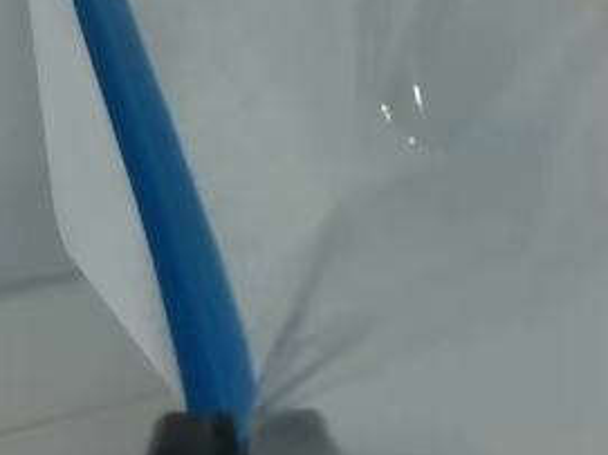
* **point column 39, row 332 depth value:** 1.067 m
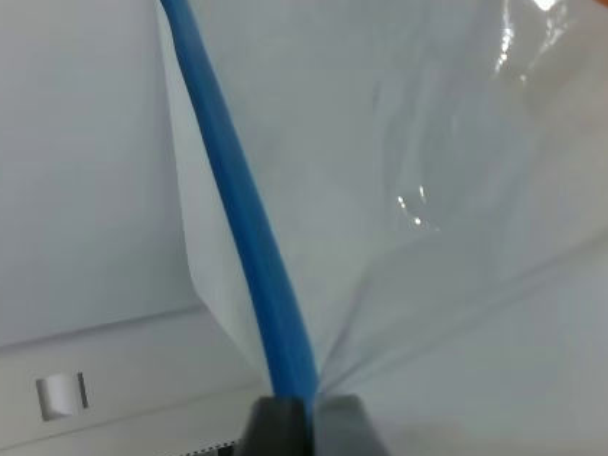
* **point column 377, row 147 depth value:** 0.372 m
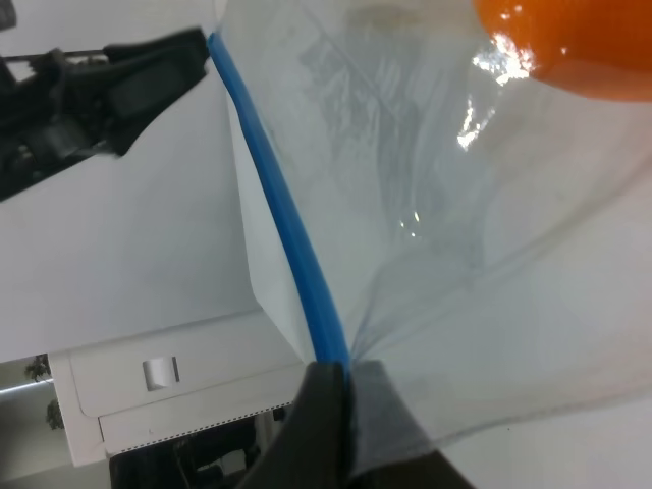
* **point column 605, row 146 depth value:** 0.204 m
